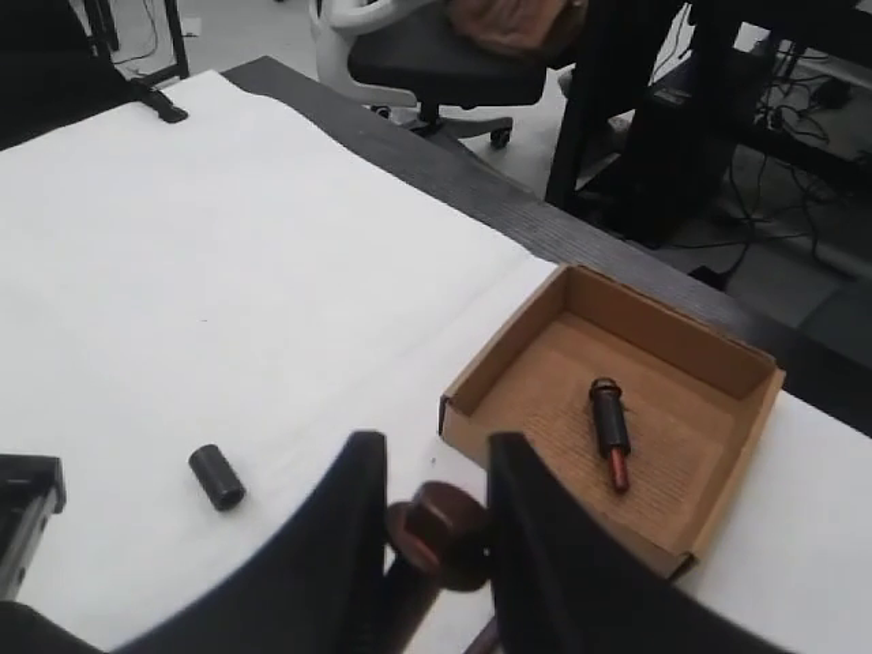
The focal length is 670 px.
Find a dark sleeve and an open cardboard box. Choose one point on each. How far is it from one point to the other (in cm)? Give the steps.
Dark sleeve: at (609, 429), depth ≈ 40.4 cm
Open cardboard box: at (491, 357), depth ≈ 41.2 cm
Offset in the image plane ≈ 8.2 cm
Depth offset = 41.2 − 40.4 = 0.8 cm
Straight-line distance = √(offset in the image plane² + depth offset²) = √(8.2² + 0.8²) = 8.2 cm
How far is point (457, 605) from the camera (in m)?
0.341
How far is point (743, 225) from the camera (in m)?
1.777
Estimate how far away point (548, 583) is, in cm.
7.4
